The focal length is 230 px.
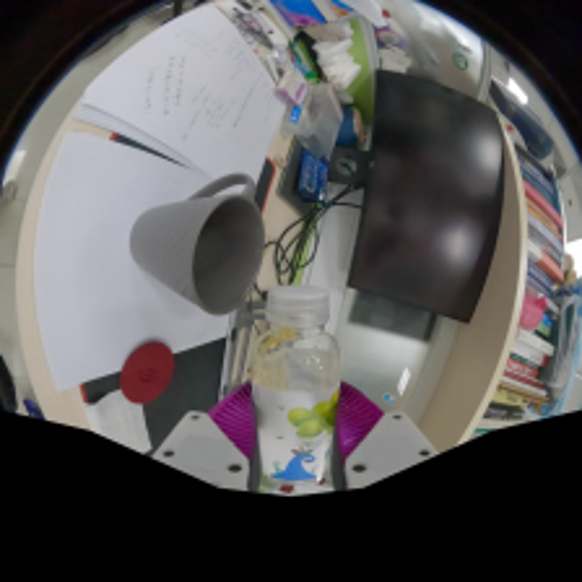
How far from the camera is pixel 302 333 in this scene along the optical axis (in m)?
0.11

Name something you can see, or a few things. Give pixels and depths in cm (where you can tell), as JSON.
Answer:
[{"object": "grey cup", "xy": [198, 245]}, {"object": "clear plastic water bottle", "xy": [294, 396]}, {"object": "white table", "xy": [102, 133]}, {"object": "big dark monitor", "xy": [430, 188], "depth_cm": 36.3}]

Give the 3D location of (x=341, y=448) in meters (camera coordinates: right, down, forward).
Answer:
(0.020, 0.065, 0.074)

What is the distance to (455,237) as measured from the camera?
0.37m

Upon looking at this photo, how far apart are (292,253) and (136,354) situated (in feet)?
1.41

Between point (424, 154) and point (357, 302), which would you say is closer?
point (424, 154)

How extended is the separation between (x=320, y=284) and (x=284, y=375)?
0.47 m

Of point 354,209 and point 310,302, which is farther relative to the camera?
point 354,209

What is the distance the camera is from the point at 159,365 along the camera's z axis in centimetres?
22.4

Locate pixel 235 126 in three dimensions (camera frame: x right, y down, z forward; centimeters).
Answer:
(-7.3, -20.9, 22.6)

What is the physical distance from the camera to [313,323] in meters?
0.11

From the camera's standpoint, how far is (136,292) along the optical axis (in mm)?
181

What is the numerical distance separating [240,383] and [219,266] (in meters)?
0.34

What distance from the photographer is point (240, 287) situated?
7.31 inches

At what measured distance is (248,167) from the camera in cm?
28.7

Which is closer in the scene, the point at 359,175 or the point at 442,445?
the point at 442,445

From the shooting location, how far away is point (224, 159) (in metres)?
0.24

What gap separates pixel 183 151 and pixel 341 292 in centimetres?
46.3
